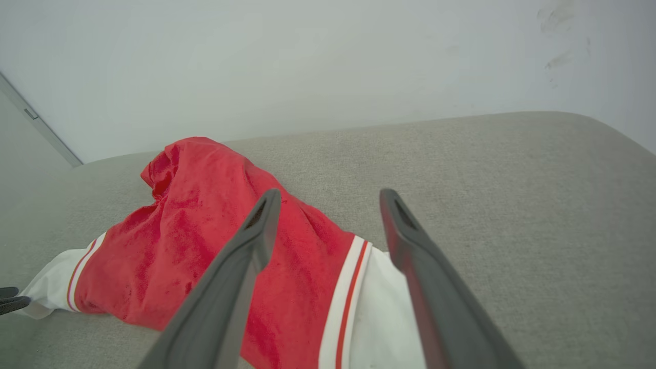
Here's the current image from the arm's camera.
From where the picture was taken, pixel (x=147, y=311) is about 19.5 centimeters away.
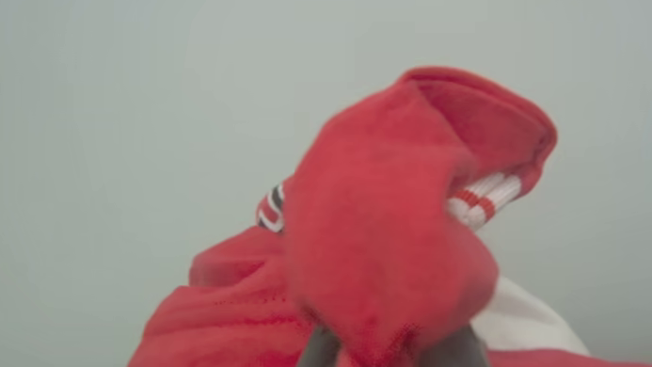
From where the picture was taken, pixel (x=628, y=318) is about 56.0 centimeters away.
